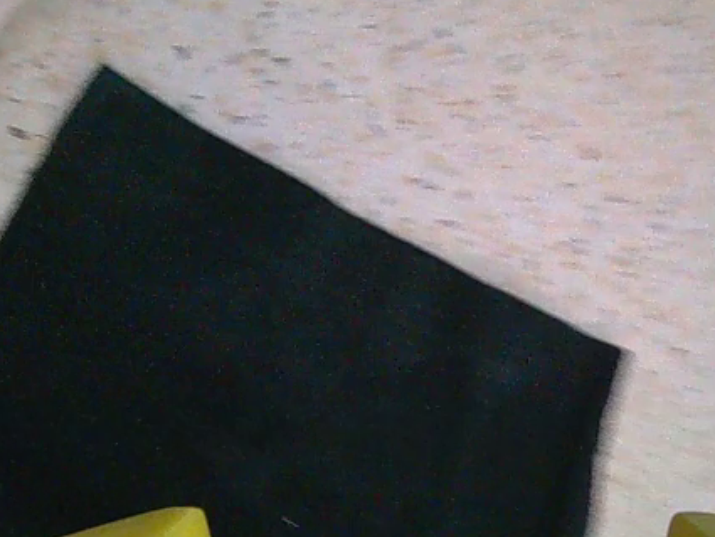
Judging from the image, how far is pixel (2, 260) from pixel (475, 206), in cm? 12.9 centimetres
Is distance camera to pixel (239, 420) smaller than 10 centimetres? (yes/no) no
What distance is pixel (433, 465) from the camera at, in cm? 19.4 centimetres
